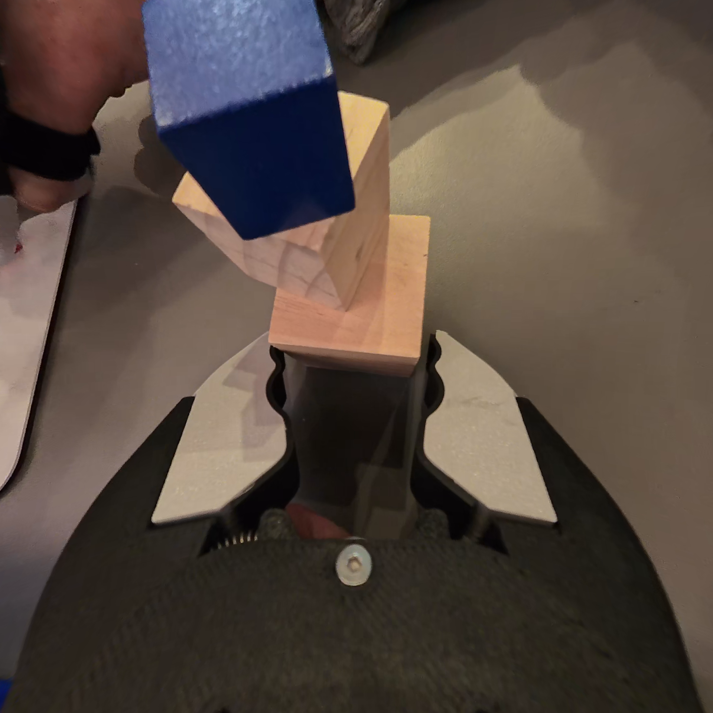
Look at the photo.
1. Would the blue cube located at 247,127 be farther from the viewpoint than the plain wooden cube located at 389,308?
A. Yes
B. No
B. No
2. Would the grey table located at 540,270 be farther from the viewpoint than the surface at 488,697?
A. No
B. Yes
B. Yes
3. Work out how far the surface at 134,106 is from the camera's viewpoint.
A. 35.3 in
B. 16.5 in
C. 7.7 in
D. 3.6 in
C. 7.7 in
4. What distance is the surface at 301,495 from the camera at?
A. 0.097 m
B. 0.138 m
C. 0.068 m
B. 0.138 m
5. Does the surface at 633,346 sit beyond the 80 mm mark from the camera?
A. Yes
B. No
A. Yes
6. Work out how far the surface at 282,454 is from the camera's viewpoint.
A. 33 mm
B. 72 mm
B. 72 mm
